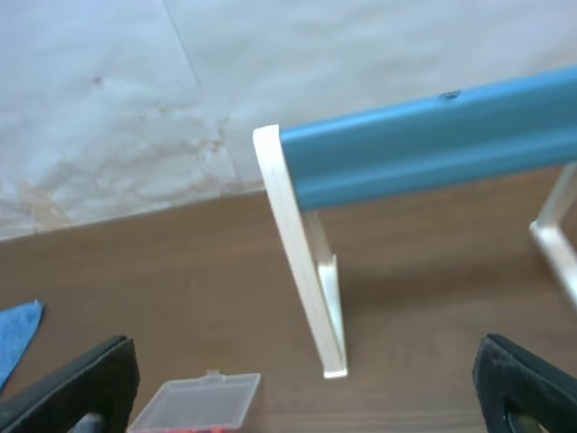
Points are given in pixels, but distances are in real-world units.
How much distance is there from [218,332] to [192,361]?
4.7 centimetres

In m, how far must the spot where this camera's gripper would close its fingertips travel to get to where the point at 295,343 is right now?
0.40

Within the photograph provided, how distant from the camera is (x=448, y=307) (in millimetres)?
459

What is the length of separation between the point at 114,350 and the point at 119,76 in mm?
582

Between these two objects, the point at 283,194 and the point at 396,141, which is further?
the point at 283,194

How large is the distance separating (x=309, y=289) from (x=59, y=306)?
0.48 m

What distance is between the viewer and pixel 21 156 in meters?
0.68

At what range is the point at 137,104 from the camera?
2.003ft

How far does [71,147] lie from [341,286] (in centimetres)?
50.1

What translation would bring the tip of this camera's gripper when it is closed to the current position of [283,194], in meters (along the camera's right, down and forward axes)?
(-0.008, -0.049, 0.216)

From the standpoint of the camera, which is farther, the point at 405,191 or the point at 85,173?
the point at 85,173

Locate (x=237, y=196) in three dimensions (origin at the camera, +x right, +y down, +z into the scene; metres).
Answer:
(-0.091, -0.035, 0.715)

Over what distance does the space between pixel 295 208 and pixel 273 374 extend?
240mm

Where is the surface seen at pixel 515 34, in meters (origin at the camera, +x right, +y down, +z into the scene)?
(0.309, -0.248, 0.522)

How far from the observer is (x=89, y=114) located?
625 millimetres

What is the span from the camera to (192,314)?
0.56m

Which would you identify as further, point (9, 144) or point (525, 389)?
point (9, 144)

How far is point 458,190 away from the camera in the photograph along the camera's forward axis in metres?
0.58

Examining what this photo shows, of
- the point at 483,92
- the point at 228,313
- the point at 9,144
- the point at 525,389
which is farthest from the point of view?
the point at 9,144

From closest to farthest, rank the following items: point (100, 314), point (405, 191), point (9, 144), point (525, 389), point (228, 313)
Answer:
point (525, 389) → point (405, 191) → point (228, 313) → point (100, 314) → point (9, 144)

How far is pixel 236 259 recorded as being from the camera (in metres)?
0.61

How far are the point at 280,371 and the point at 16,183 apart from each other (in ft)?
1.96

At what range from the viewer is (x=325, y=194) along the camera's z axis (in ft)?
1.05

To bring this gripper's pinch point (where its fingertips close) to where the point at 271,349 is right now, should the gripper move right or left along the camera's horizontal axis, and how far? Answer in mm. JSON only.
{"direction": "left", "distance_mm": 25}

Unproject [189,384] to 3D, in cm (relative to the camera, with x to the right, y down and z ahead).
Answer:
(-11.8, 20.2, 47.4)

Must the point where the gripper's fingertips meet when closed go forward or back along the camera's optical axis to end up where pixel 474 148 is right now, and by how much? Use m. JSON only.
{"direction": "forward", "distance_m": 0.193}

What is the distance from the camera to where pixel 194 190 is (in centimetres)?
71.9
